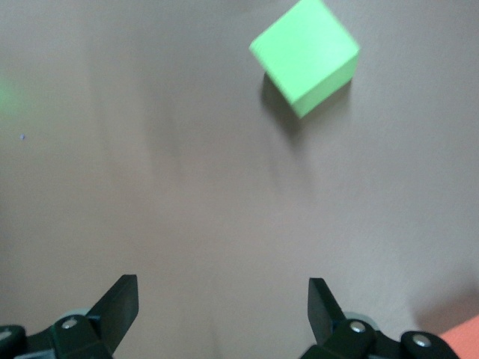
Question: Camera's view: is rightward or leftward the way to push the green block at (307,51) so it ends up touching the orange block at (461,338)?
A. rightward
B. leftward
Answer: A.

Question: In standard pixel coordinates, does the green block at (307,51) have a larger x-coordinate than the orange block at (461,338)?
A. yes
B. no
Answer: B.

